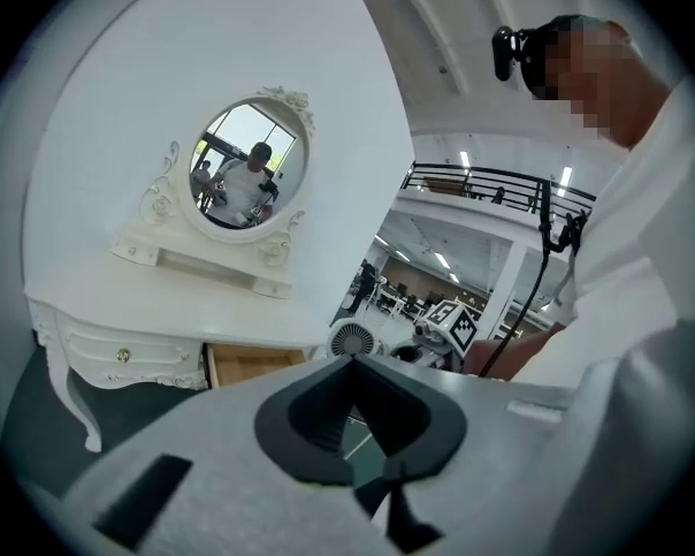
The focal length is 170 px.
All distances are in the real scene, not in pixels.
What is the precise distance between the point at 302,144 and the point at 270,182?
0.785 ft

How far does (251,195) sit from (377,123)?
2.801 ft

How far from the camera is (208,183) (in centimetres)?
53.1

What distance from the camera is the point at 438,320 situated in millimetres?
279

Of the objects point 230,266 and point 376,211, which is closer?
point 230,266

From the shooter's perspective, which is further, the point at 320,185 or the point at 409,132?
the point at 409,132

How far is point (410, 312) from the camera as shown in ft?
17.67

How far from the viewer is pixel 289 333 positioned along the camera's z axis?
58.3 centimetres

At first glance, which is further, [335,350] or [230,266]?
[230,266]

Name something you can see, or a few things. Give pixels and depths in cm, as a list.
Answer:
- hair dryer (349, 340): 23.7 cm
- drawer (244, 366): 48.3 cm

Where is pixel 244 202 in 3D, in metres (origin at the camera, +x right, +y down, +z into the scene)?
(-0.451, -0.331, 0.658)

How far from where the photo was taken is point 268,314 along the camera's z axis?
61.9cm

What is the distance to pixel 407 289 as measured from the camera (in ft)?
18.03

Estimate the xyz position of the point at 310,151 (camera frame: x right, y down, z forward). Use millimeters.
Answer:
(-174, -591, 693)

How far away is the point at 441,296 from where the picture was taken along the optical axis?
5110 millimetres

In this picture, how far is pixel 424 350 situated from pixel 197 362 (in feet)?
1.88

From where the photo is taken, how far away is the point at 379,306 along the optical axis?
576.1 centimetres

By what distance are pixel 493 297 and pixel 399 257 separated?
370.4cm
